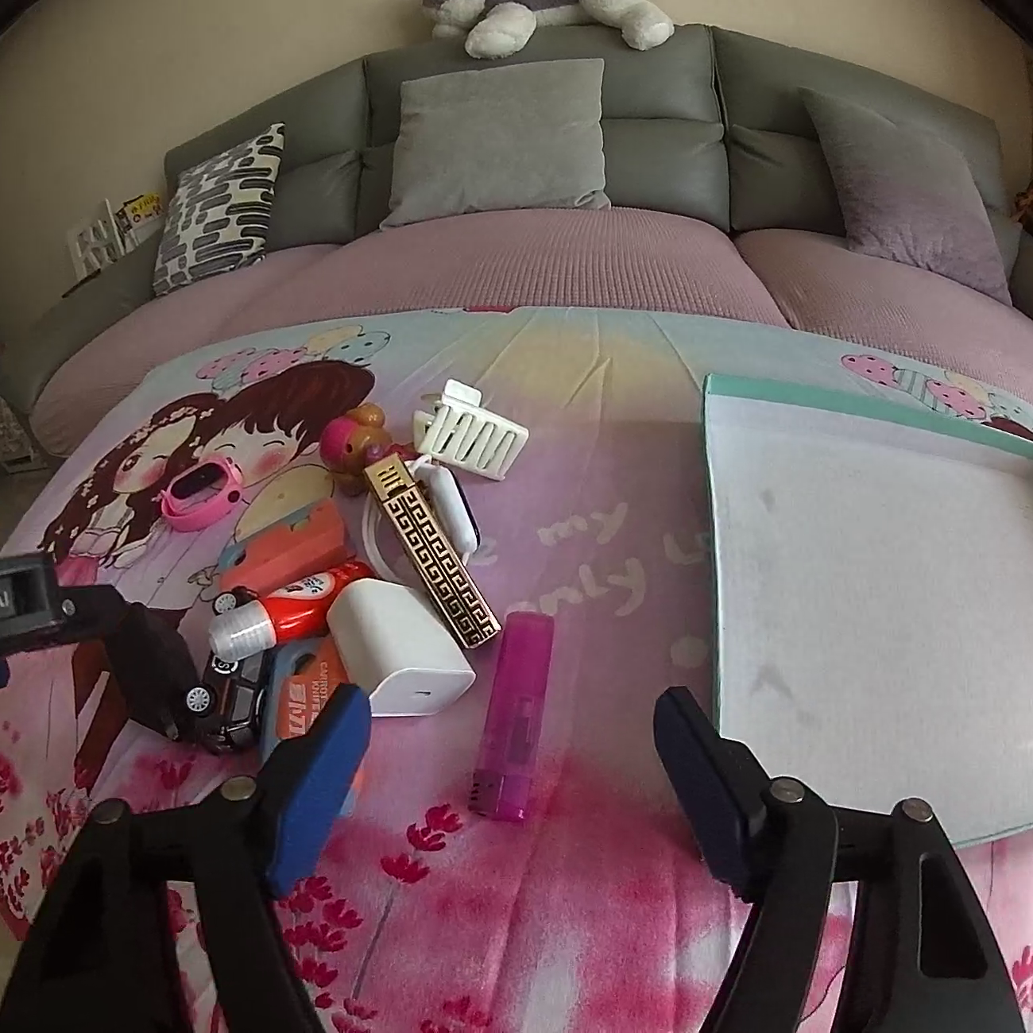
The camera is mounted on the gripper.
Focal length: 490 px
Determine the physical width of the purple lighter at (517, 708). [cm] I'd put it at 2.0 centimetres.
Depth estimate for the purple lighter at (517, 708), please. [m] Maybe 0.167 metres.
